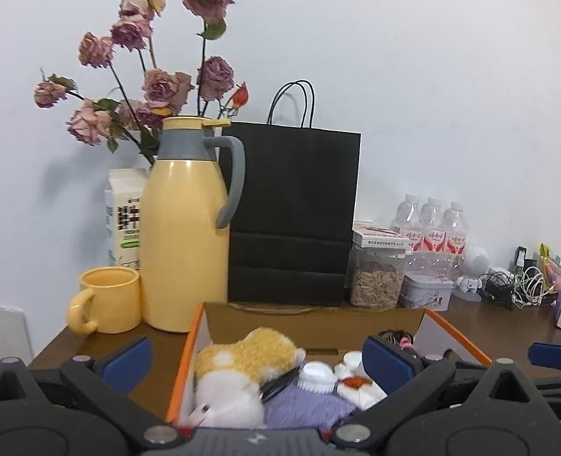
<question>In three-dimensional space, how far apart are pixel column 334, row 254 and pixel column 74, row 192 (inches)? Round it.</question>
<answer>23 inches</answer>
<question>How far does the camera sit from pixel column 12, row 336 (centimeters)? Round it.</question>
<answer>69 centimeters</answer>
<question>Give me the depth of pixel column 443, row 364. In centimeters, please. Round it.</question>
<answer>9 centimeters</answer>
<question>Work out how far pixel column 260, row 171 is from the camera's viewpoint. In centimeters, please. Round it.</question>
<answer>59 centimeters</answer>
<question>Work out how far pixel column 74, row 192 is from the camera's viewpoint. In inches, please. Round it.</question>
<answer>26 inches</answer>
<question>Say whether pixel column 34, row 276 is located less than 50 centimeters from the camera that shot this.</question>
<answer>No</answer>
